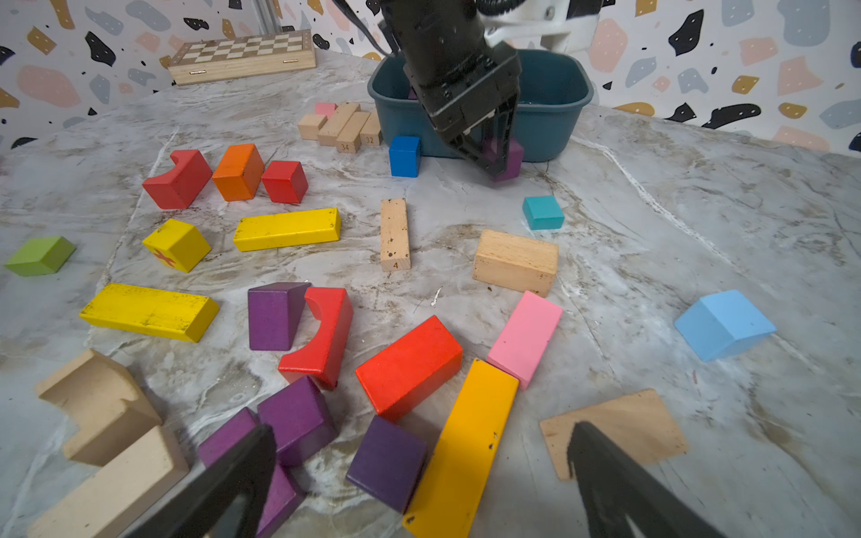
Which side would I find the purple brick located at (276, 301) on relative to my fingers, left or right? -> I'm going with left.
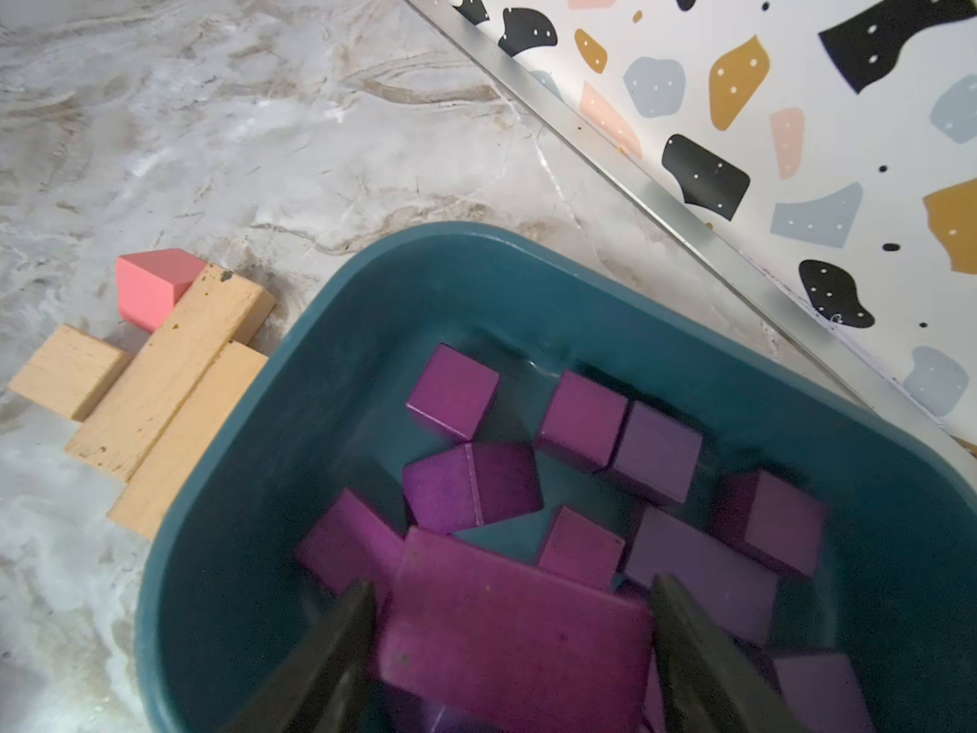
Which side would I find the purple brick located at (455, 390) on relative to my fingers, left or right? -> I'm going with left.
